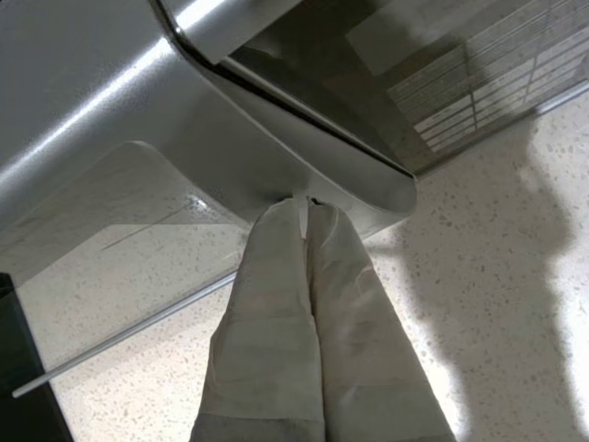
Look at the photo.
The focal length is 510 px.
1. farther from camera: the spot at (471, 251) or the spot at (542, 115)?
the spot at (471, 251)
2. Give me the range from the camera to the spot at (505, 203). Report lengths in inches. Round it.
13 inches
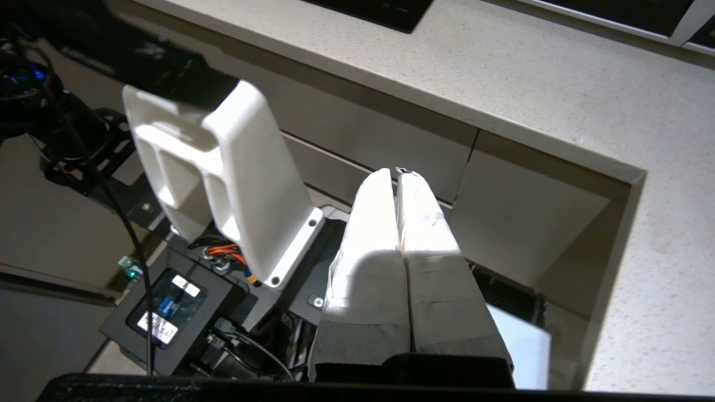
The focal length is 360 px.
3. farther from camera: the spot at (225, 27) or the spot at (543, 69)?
the spot at (225, 27)
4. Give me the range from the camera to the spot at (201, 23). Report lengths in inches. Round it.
28 inches
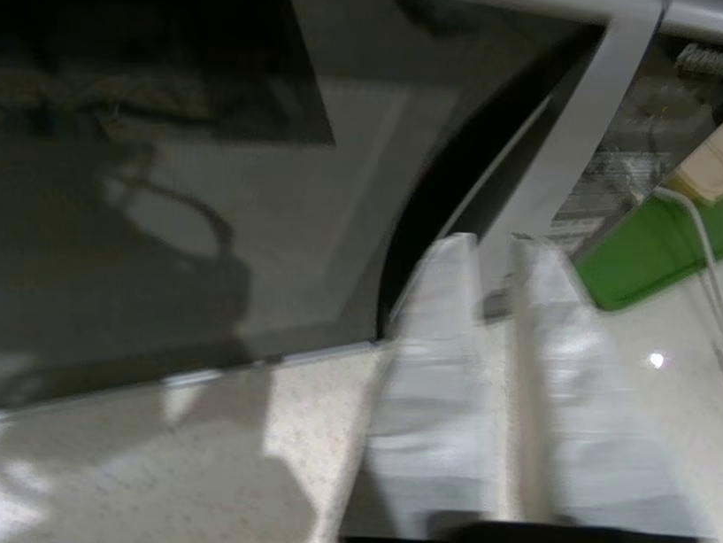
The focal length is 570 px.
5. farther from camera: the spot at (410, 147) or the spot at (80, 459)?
the spot at (80, 459)
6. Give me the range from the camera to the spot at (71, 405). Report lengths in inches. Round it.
13 inches
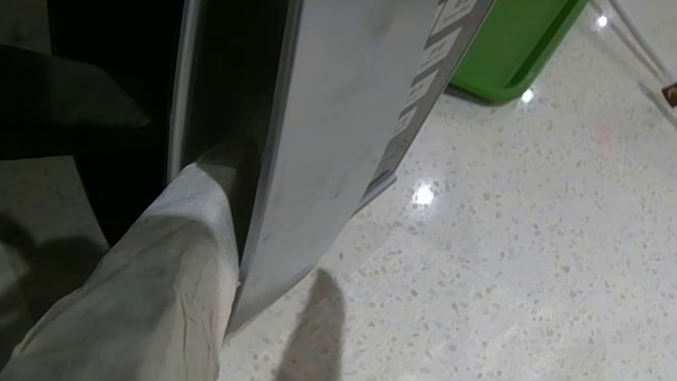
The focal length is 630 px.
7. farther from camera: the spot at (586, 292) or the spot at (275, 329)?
the spot at (586, 292)
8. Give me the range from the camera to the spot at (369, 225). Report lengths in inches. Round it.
12 inches
